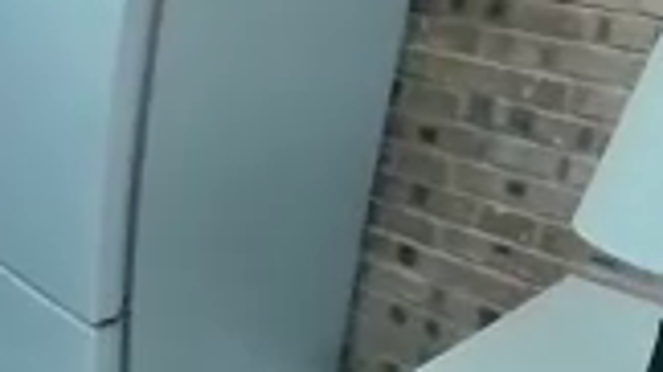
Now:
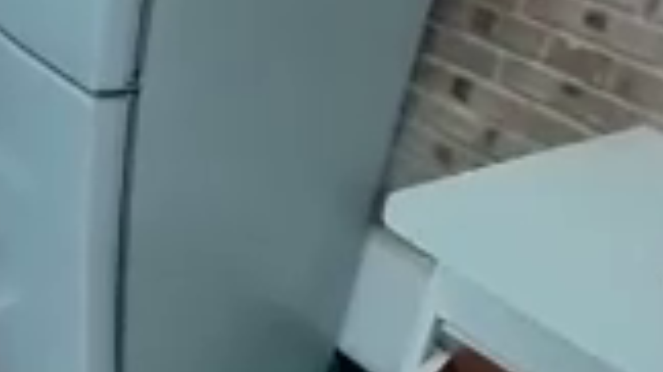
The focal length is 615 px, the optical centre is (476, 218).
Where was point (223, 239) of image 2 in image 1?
out of view
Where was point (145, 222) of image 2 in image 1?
out of view
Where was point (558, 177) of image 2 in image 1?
[488, 359]
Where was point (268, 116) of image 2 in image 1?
[238, 310]
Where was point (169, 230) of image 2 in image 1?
out of view
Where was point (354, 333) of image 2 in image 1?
out of view
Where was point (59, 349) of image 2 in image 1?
out of view
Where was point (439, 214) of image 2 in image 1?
out of view
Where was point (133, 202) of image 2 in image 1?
out of view
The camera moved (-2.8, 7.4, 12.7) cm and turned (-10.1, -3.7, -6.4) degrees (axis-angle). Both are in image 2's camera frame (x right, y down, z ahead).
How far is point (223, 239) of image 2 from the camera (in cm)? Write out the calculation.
Match in image 1: out of view, so can't triangulate
Depth ≈ 79.1 cm
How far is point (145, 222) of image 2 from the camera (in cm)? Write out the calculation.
Match in image 1: out of view, so can't triangulate
Depth ≈ 65.8 cm
